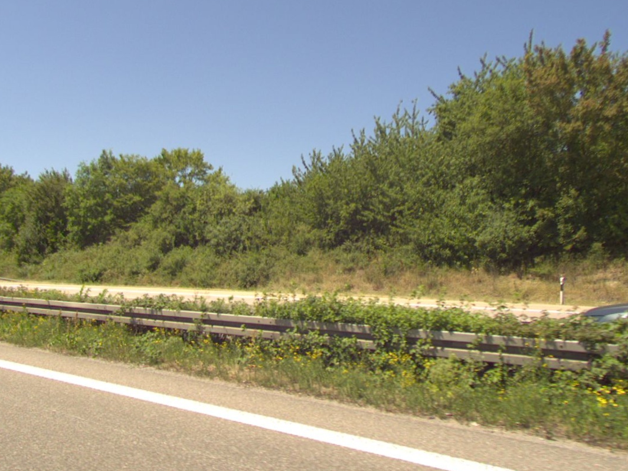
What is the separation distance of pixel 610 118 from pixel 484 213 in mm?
6525

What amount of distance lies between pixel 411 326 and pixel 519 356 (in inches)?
47.4

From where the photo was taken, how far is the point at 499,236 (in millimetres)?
29012

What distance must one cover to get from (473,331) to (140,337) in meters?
6.30

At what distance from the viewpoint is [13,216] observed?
2257 inches

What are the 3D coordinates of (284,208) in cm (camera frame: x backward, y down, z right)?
(-3863, -171, -203)

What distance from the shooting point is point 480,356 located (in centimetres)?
664

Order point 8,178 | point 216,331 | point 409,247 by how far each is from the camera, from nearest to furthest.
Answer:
point 216,331 → point 409,247 → point 8,178

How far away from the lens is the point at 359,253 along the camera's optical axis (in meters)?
34.4

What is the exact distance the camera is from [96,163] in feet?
171

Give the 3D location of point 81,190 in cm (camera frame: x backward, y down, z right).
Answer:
(-5075, -394, -2077)

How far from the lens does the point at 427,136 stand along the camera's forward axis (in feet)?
119

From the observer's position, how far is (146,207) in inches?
2034

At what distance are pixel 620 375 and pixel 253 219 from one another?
37423 mm

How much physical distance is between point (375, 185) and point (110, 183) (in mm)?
27363

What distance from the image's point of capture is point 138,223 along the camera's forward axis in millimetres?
49755

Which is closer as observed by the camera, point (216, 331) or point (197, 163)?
point (216, 331)

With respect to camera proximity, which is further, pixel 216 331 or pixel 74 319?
pixel 74 319

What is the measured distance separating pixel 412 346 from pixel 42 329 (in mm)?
7775

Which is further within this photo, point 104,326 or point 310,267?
point 310,267

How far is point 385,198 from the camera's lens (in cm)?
3424

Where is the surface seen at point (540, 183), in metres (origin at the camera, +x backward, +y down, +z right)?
(-28.89, -2.32, 10.43)

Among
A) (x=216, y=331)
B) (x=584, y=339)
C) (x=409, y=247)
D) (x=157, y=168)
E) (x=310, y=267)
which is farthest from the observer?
(x=157, y=168)
